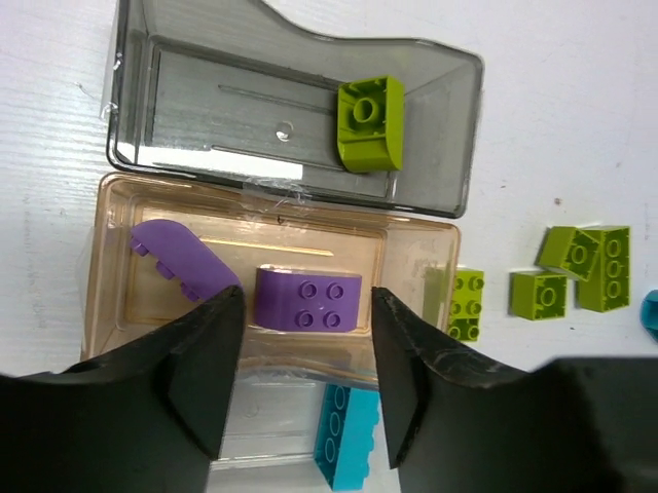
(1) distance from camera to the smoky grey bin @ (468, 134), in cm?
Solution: 20.0 cm
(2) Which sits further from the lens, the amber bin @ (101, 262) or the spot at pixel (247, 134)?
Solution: The spot at pixel (247, 134)
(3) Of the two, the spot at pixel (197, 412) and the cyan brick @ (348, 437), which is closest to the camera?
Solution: The spot at pixel (197, 412)
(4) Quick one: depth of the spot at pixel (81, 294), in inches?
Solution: 8.0 in
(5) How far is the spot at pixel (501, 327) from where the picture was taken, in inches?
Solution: 11.8 in
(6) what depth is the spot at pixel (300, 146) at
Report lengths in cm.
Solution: 23.4 cm
